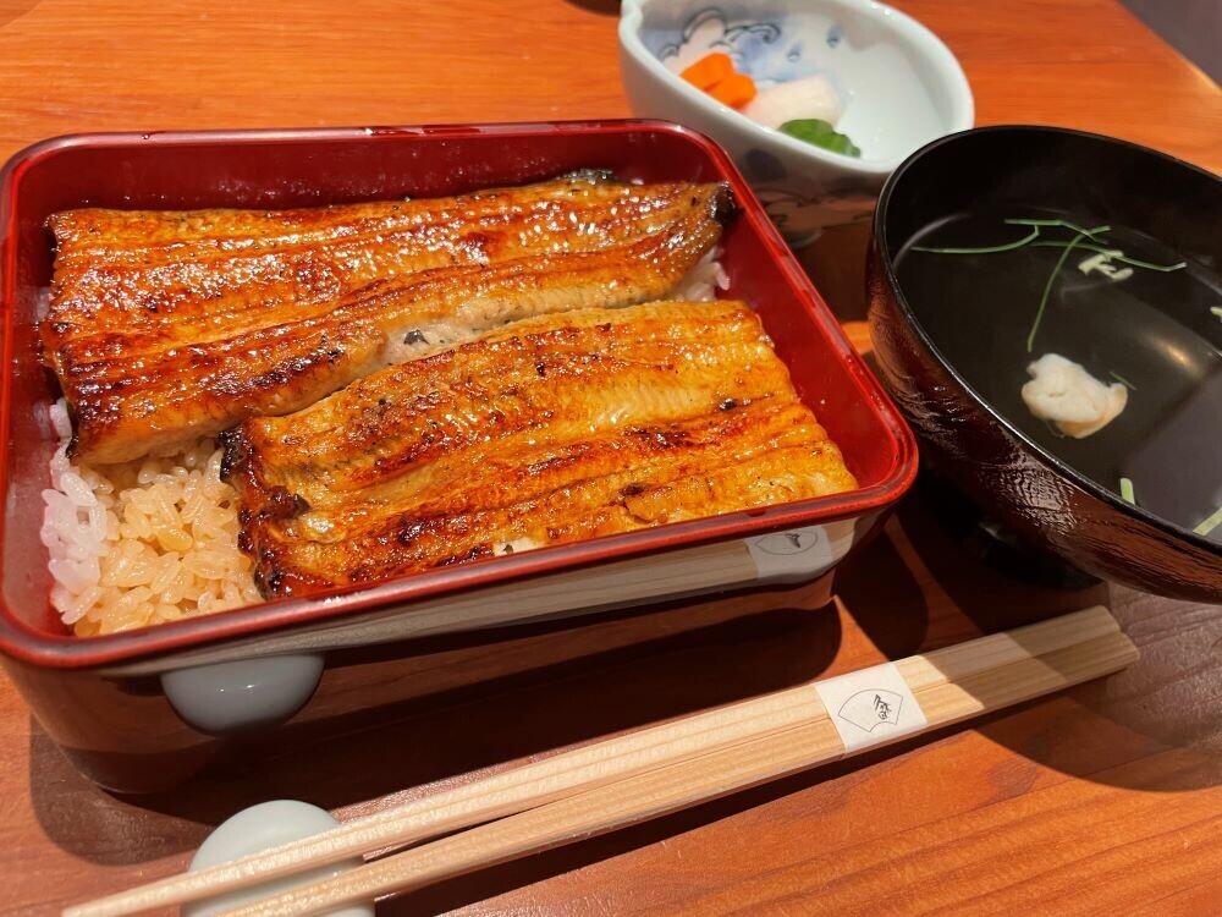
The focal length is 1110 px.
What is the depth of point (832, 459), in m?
0.23
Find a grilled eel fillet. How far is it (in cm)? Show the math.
Location: (334, 292)
Edge pixels: (45, 351), (730, 209)
Size in pixels = sqrt((730 - 45)**2 + (351 - 209)**2) = 700 px
Physical size ~ 15.1 cm
Distance = focal length * physical size / size in pixels = 1110 * 15.1 / 700 = 23.9 cm
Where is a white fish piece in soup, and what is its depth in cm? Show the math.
Location: (1072, 396)
Edge pixels: (1027, 371), (1118, 416)
Size in pixels = sqrt((1118 - 1027)**2 + (416 - 371)**2) = 102 px
Physical size ~ 2.3 cm
Distance = focal length * physical size / size in pixels = 1110 * 2.3 / 102 = 25.0 cm
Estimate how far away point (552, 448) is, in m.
0.23
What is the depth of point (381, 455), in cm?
22.0
